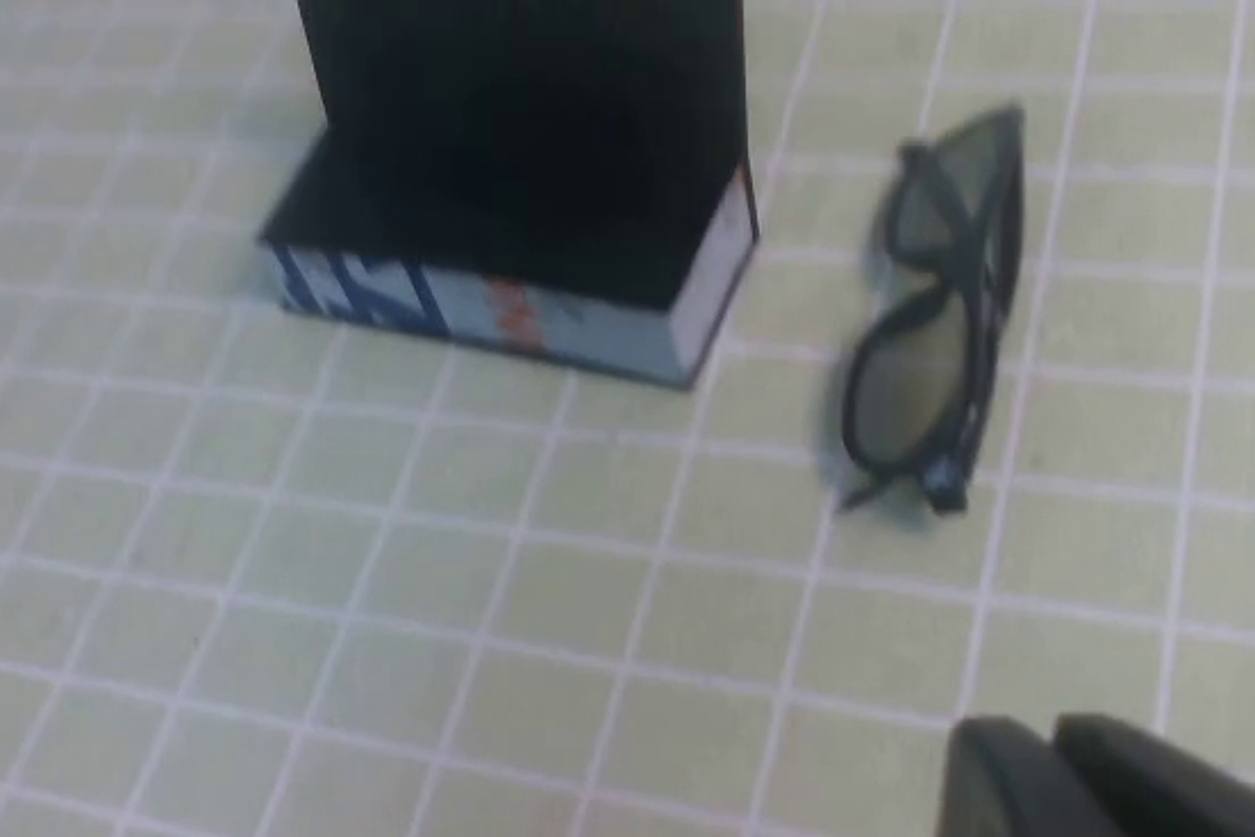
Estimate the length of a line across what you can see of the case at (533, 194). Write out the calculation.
Physical size ≈ 16.9 cm
Edge pixels: (285, 194), (751, 194)
Size in the image = 751 - 285 = 466 px
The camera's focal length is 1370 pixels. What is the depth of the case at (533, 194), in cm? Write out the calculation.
Distance = focal length * physical size / size in the image = 1370 * 16.9 / 466 = 49.7 cm
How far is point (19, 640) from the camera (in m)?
0.488
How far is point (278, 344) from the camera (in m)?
0.529
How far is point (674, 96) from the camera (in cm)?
43.7
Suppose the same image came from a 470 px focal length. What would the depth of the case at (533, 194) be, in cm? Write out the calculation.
Distance = focal length * physical size / size in the image = 470 * 16.9 / 466 = 17.0 cm
